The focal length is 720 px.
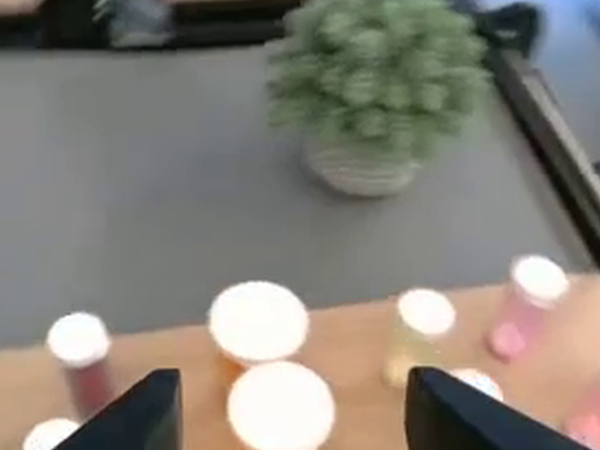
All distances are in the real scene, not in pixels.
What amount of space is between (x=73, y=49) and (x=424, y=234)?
355mm

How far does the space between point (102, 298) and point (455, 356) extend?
0.225 meters

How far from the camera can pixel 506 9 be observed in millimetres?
687

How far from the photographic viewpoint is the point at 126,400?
0.298ft

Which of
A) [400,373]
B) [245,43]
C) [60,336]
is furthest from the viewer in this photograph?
[245,43]

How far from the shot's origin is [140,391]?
95mm

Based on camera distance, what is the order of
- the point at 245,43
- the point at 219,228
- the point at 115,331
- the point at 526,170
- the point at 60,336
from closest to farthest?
the point at 60,336 → the point at 115,331 → the point at 219,228 → the point at 526,170 → the point at 245,43

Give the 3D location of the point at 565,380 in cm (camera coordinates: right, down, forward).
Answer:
(14.2, 8.4, 39.1)

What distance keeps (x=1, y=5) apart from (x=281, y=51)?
328 mm

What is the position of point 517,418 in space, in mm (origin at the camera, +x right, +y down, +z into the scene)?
(26, 23, 87)

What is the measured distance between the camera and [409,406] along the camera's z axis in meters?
0.105

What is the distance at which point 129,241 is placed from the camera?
497 mm

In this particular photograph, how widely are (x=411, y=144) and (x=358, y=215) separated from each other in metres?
0.075

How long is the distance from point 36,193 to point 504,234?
1.128 feet

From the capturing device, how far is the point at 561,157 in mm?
589

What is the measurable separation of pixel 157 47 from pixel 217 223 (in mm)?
223

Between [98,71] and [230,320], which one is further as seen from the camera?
[98,71]

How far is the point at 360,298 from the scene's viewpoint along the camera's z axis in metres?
0.481

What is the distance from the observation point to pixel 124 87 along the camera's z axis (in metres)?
0.624

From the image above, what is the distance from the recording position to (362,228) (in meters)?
0.527

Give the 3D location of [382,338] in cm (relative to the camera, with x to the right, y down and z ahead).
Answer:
(4.6, 6.4, 40.4)

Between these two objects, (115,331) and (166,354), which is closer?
(166,354)
